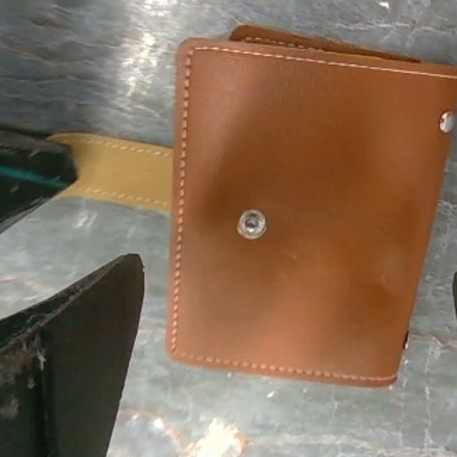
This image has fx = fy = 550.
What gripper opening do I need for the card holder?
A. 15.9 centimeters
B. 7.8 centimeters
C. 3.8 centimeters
B
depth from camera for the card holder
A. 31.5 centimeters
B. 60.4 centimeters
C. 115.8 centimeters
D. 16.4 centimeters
D
